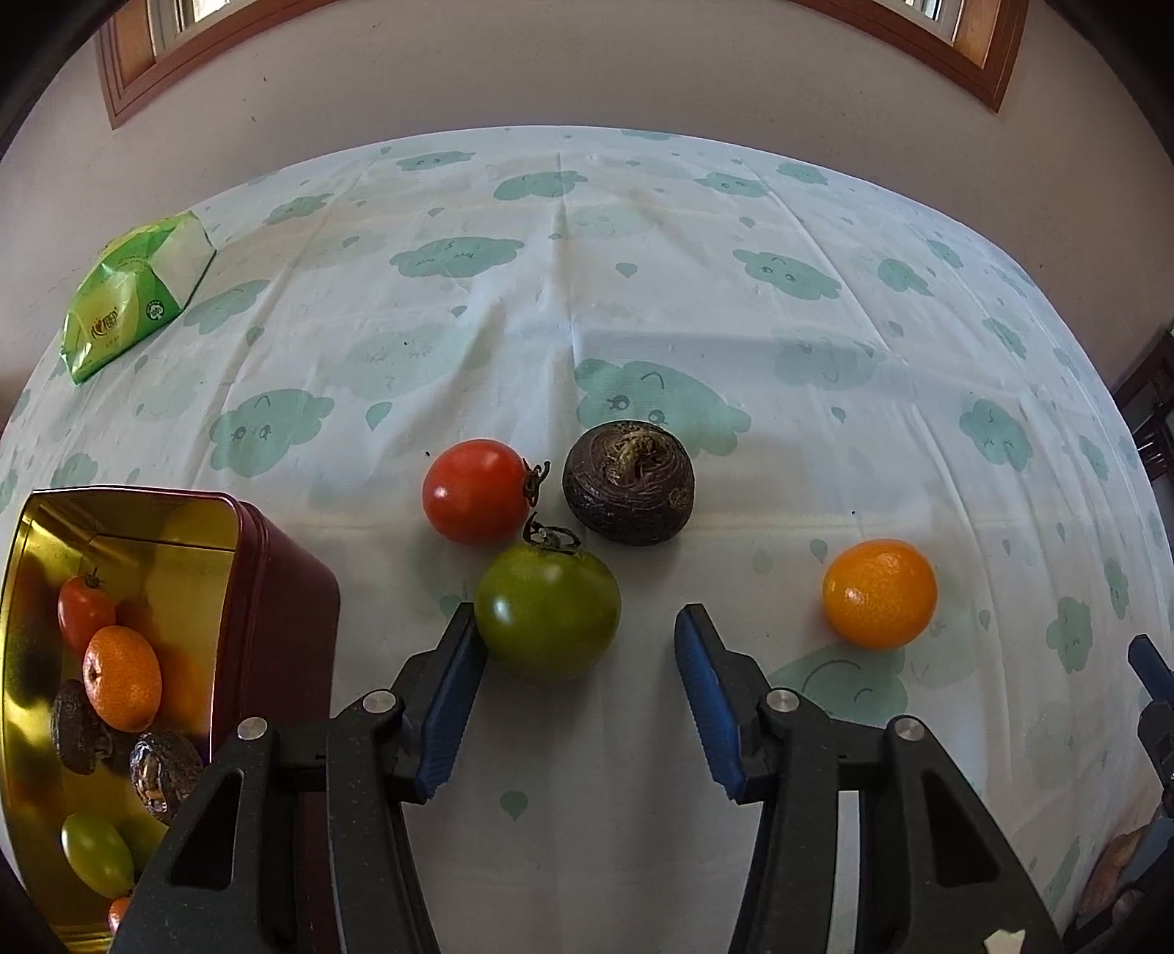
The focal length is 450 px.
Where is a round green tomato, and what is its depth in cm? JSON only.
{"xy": [544, 607], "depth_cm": 9.6}
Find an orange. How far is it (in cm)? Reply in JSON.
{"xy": [878, 588], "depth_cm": 10.5}
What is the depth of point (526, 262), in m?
0.203
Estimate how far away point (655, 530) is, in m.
0.126
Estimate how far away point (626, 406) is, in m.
0.162
